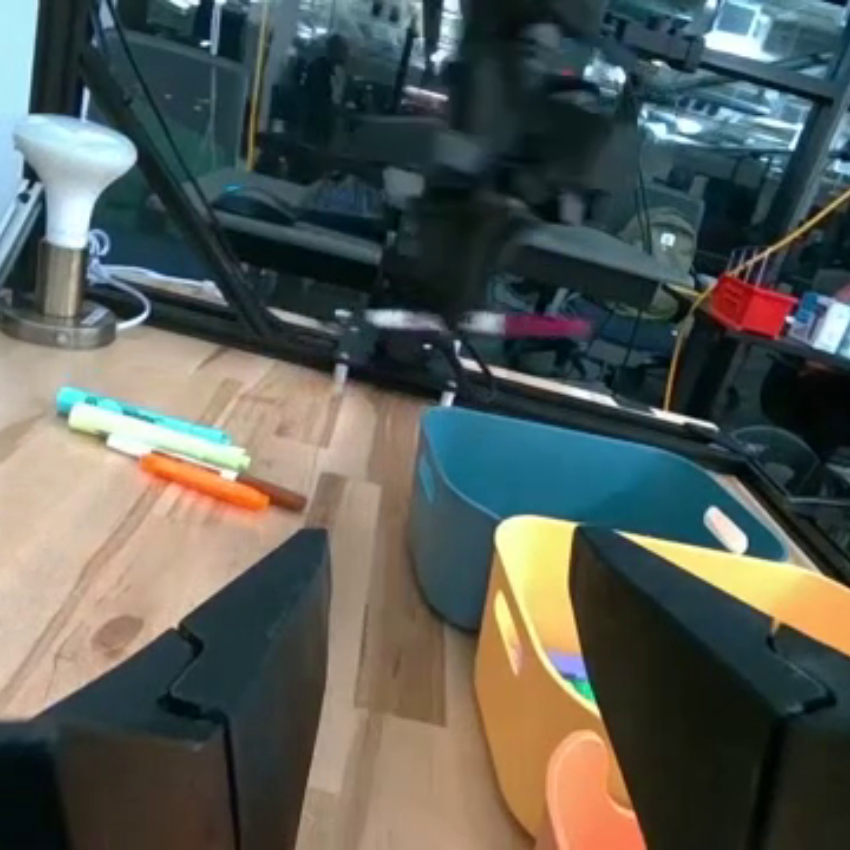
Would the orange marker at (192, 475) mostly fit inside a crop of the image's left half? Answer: yes
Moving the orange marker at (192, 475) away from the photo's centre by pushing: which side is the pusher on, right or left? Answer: right
